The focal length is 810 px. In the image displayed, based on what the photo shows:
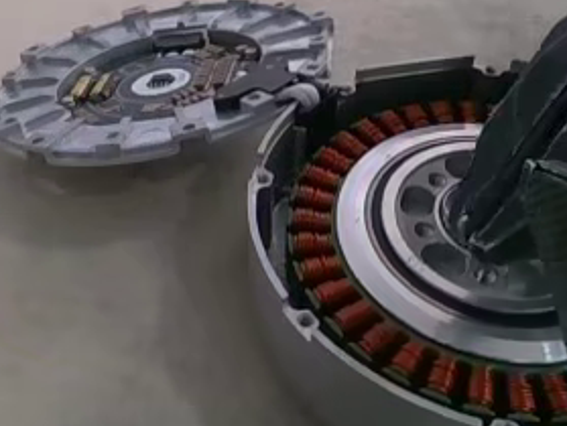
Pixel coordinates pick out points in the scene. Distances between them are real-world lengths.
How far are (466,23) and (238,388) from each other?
14.8 cm

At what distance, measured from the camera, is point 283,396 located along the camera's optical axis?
156 millimetres

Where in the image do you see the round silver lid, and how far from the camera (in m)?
(153, 65), 0.212 m

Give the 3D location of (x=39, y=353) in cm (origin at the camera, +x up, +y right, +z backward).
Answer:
(-2.9, -4.9, -16.0)

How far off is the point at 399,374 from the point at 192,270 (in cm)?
5.9

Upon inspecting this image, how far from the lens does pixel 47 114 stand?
195mm

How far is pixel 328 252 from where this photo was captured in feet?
0.508

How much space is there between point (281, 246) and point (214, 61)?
0.216 feet

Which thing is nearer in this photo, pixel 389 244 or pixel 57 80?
pixel 389 244

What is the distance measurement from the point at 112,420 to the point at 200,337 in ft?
0.081

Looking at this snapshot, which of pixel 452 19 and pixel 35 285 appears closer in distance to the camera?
pixel 35 285

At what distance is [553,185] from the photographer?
98 mm

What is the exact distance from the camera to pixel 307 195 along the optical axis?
0.540 ft

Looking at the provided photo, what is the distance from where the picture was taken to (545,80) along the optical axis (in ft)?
0.439

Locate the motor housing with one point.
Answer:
(427,329)

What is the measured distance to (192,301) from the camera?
172 millimetres

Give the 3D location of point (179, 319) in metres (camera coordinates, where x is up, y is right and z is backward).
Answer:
(-0.022, -0.022, -0.168)

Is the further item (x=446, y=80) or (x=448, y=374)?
(x=446, y=80)

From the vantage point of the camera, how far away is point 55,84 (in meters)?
0.205
